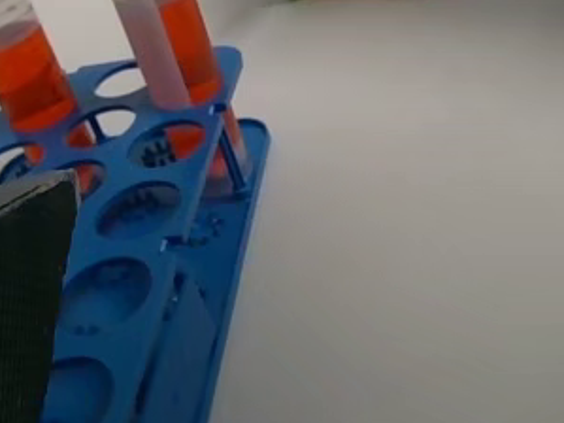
The depth of the spot at pixel (372,210) is 270 millimeters.
Along the camera's viewing axis, the spot at pixel (481,276) is 234 millimeters out.
The depth at the spot at pixel (348,233) is 265 millimeters.
The range from the camera to the spot at pixel (40,250) is 88 millimeters.
